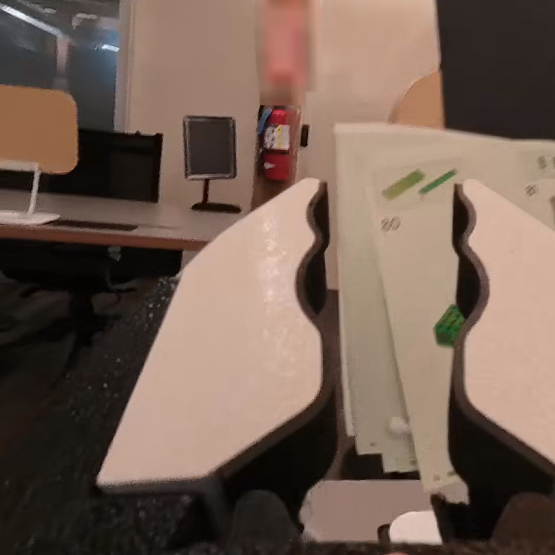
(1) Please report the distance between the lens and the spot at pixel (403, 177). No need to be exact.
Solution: about 11 in
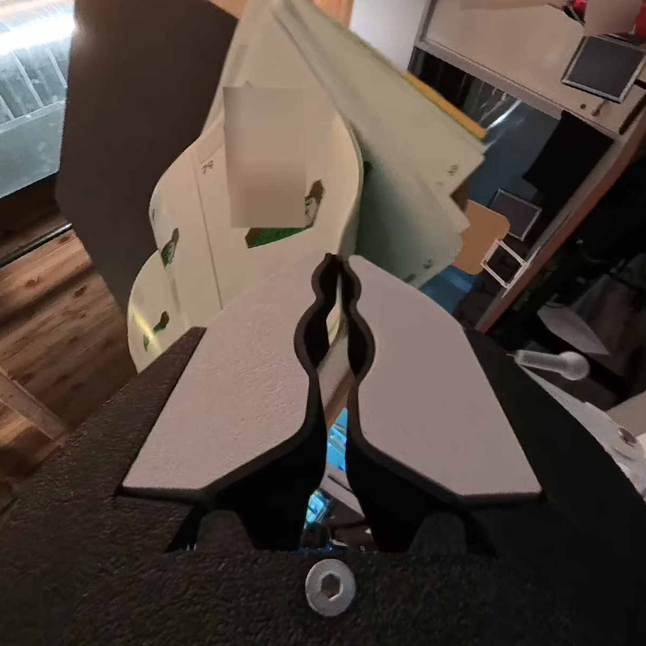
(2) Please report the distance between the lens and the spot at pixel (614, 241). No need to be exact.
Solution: about 52 in
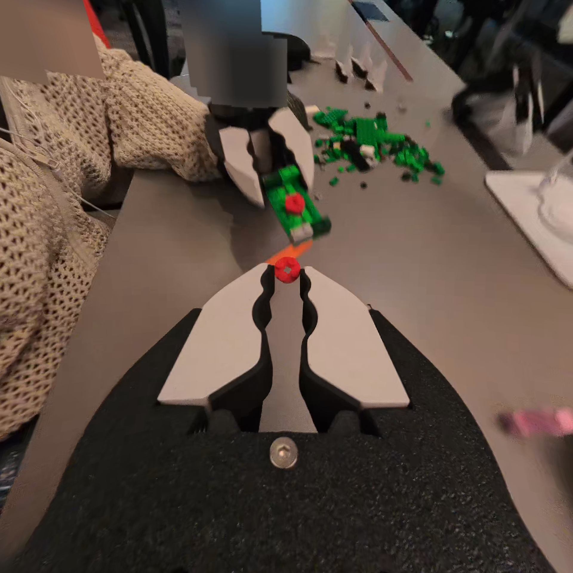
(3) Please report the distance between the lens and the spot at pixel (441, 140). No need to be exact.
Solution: about 18 in
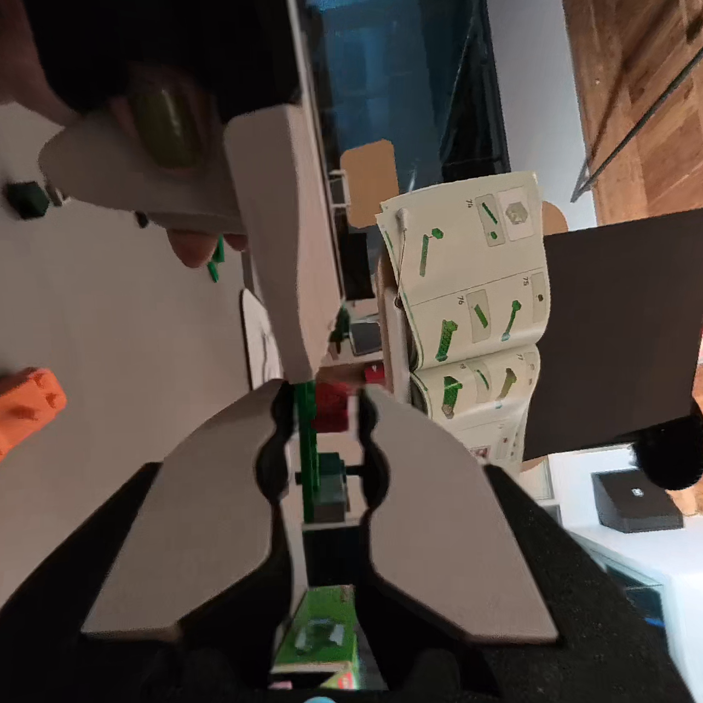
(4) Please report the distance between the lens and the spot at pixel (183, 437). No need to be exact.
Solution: about 10 in
